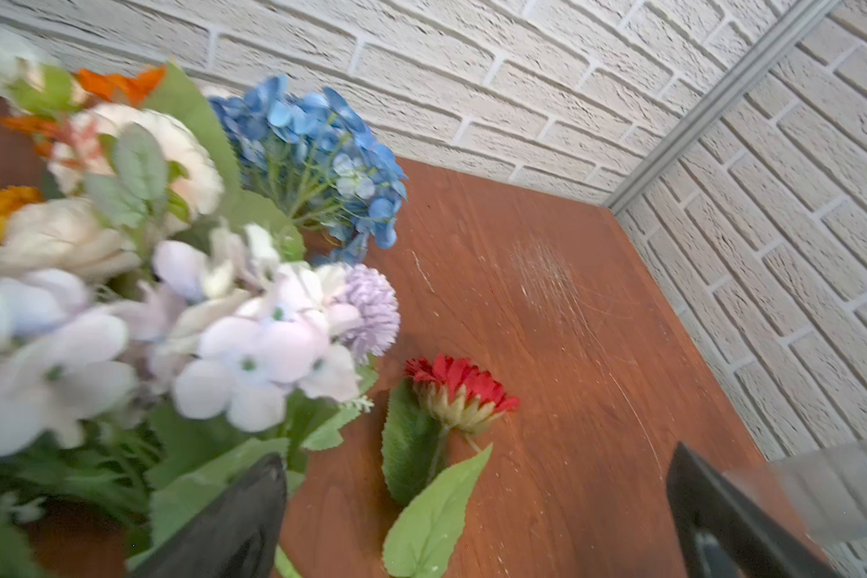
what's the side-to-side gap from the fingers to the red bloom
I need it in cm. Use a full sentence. The lateral offset of the red bloom from the gripper fingertips is 1 centimeter left.
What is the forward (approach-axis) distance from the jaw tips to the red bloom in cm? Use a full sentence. Projected onto the approach axis, the distance from the fingertips to the red bloom comes to 15 centimeters.
